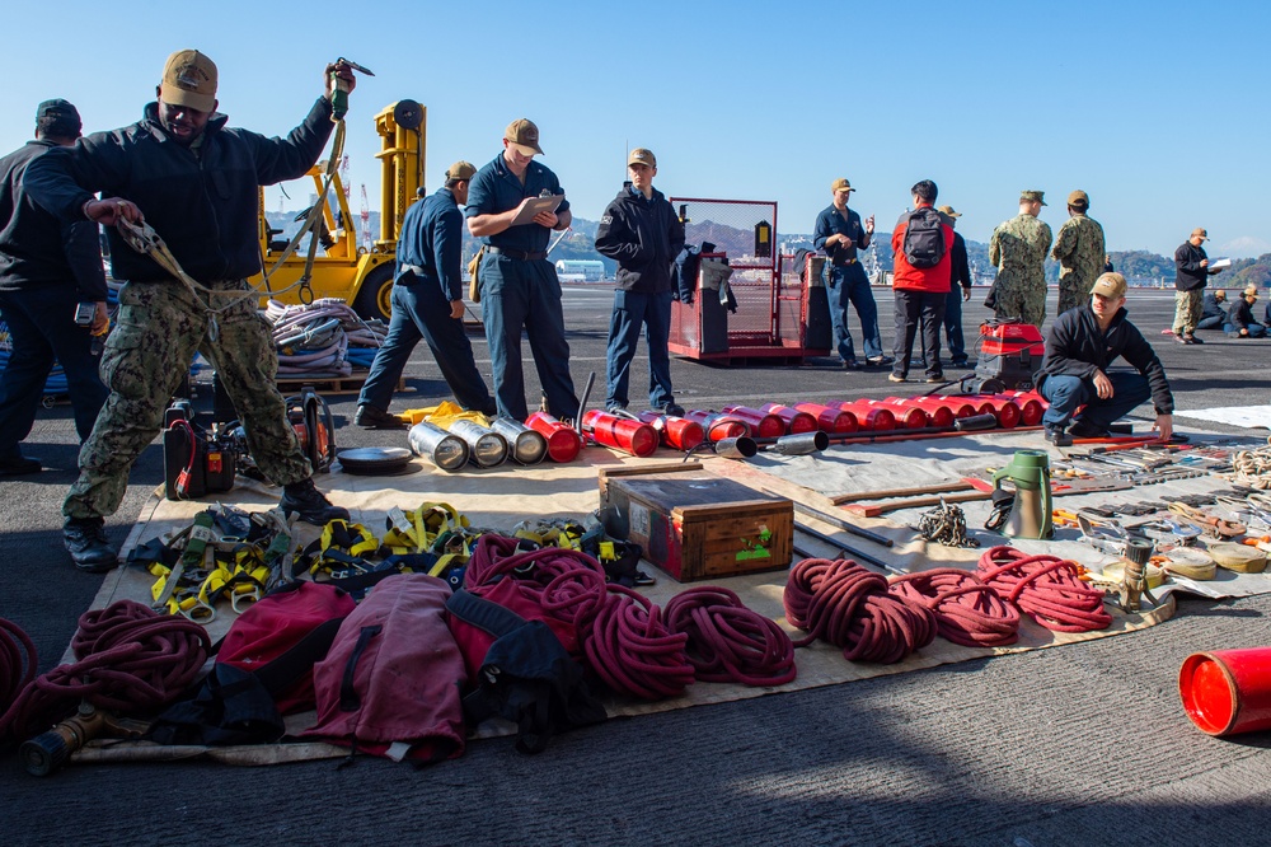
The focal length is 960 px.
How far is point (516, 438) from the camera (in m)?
6.059
